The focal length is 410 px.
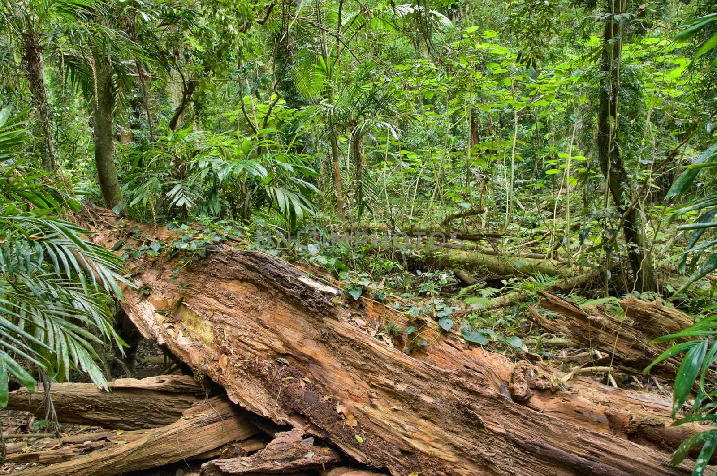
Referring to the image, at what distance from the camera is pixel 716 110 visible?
3.33 meters

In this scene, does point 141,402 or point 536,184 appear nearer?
point 141,402

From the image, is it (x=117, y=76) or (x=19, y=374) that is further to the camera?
(x=117, y=76)

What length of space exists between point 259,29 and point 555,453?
6583 millimetres

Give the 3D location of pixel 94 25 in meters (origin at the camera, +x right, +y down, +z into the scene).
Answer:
(-2.38, -1.91, 3.71)

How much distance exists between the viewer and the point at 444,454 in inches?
96.0

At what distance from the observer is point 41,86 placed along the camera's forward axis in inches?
150

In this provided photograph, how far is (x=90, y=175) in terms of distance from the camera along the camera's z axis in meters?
6.25

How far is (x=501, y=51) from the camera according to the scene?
458 centimetres

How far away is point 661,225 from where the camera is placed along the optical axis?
539 centimetres

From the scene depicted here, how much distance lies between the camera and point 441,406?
2547 millimetres

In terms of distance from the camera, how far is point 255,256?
341cm

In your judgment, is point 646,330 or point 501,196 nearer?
point 646,330

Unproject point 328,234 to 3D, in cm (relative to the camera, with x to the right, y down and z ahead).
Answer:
(-34, -4, 470)

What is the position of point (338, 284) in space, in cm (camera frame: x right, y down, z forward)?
(-17, 38, 339)

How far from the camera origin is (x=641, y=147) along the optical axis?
13.8ft

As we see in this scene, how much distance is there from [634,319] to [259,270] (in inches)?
115

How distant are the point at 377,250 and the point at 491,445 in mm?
3130

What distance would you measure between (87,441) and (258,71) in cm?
661

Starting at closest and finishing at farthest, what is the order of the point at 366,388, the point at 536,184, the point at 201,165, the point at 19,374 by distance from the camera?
the point at 19,374 < the point at 366,388 < the point at 201,165 < the point at 536,184

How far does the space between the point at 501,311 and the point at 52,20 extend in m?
5.26

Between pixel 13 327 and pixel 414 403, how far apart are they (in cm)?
212

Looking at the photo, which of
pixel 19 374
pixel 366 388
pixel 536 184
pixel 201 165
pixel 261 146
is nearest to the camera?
pixel 19 374
